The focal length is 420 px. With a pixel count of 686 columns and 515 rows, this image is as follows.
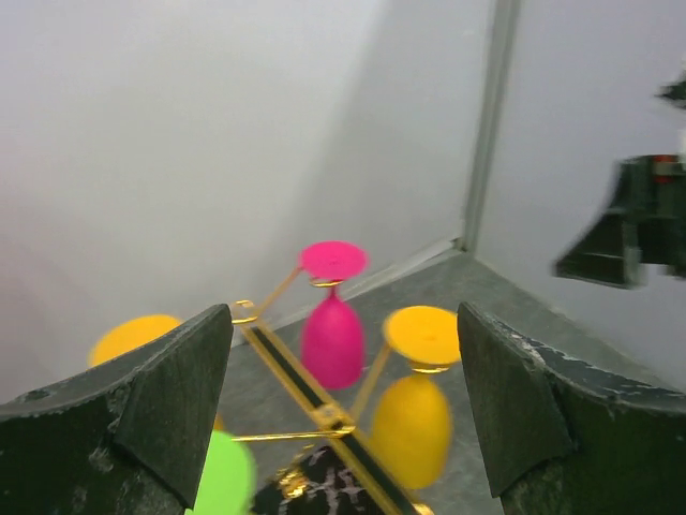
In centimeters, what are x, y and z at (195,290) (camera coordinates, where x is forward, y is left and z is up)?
(64.2, 23.7, -5.1)

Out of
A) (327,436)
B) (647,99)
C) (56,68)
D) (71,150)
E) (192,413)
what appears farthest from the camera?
(647,99)

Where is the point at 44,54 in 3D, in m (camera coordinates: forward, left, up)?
(0.420, 0.310, 0.206)

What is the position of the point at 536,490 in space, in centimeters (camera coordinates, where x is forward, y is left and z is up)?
(8.7, -3.9, -4.9)

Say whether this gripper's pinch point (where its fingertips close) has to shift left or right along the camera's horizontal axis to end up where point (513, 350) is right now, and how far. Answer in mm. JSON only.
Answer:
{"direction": "right", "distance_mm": 41}

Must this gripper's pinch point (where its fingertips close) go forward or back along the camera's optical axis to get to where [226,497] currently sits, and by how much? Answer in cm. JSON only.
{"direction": "forward", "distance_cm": 9.0}

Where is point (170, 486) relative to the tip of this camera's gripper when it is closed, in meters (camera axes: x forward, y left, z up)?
(-0.054, 0.039, -0.034)

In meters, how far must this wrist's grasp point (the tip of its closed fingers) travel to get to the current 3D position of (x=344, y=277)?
0.283

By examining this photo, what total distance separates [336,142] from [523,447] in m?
0.605

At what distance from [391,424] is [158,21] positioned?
0.488m

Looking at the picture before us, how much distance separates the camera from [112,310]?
1.930ft

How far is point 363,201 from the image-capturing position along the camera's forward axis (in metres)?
0.745

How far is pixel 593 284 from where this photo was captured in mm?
754

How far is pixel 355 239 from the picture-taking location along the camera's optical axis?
778mm

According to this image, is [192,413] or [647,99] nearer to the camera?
[192,413]

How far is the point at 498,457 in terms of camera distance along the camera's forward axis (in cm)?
10.8

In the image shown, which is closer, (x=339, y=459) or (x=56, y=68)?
(x=56, y=68)

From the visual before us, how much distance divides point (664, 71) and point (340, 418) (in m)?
0.623

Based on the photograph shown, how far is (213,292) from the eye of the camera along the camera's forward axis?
0.662m

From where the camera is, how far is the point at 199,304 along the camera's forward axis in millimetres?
659

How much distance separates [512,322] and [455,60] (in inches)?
18.53

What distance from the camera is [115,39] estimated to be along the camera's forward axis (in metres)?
0.443

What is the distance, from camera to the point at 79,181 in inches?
19.35

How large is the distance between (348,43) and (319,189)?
0.713 ft

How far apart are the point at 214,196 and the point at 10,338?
31.9cm

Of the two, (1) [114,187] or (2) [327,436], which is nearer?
(2) [327,436]

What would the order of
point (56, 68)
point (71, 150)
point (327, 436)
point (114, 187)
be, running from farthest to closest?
point (114, 187), point (71, 150), point (56, 68), point (327, 436)
